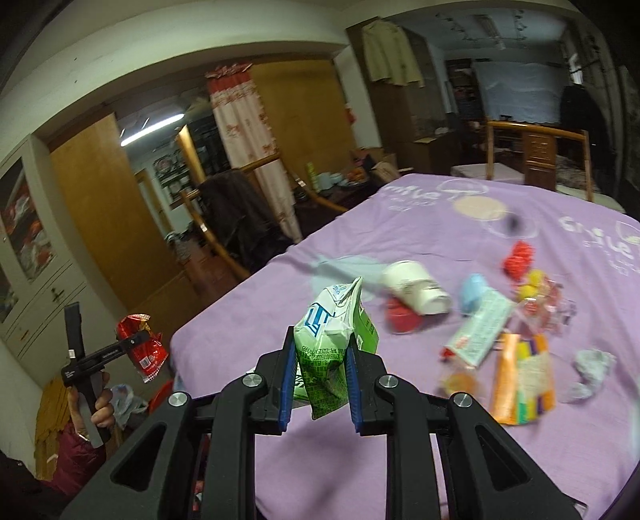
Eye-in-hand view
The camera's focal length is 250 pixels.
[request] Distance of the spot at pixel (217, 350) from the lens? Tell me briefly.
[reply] It's about 37cm away.
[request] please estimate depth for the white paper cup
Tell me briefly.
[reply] 31cm from the camera.
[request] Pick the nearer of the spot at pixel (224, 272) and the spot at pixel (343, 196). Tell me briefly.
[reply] The spot at pixel (343, 196), I think.
